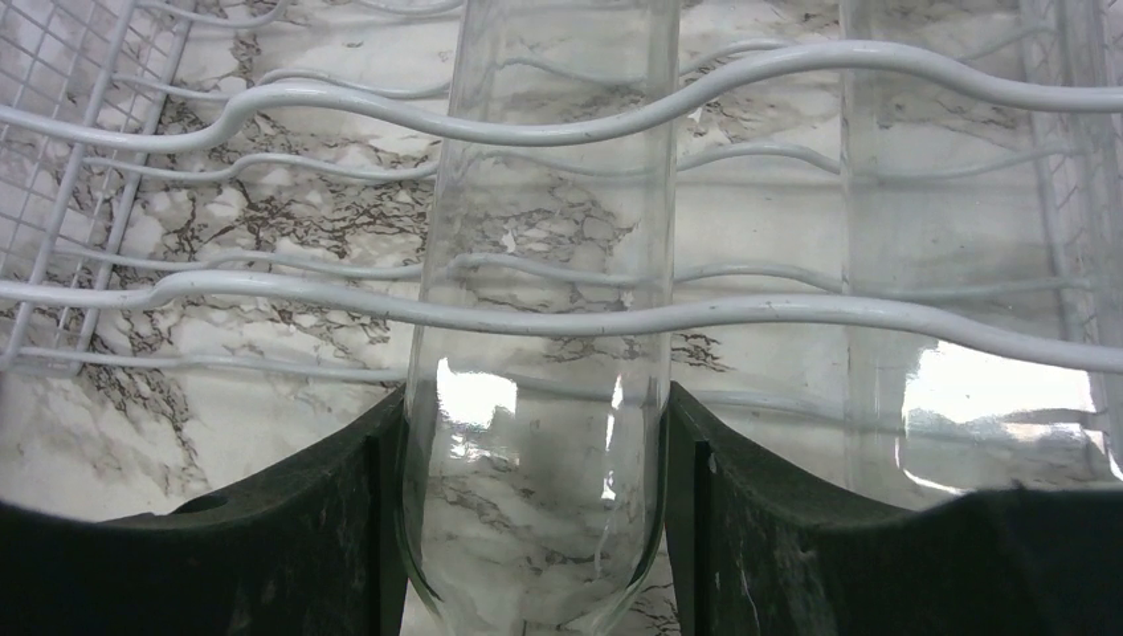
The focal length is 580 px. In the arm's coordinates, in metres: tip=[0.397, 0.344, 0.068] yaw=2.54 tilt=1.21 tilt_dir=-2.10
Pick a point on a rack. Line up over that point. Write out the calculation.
Rack: at (92, 86)
Where the gripper would land: (544, 394)
Error right in the image ≈ -0.246 m
Error up in the image ≈ 0.178 m
Image right, in the arm's axes = (cos(yaw), sin(yaw)) = (cos(2.54), sin(2.54)) = (-0.824, 0.566)
Image up, in the arm's axes = (-sin(yaw), cos(yaw)) = (-0.566, -0.824)
Move = error right × image right + error up × image up = -0.246 × (-0.824, 0.566) + 0.178 × (-0.566, -0.824) = (0.102, -0.286) m
Goal = tip + move = (0.397, 0.344) + (0.102, -0.286) = (0.499, 0.058) m
Distance to move = √(0.102² + (-0.286)²) = 0.304 m
Lined up already (within 0.02 m)? 0.304 ≥ 0.02, so no
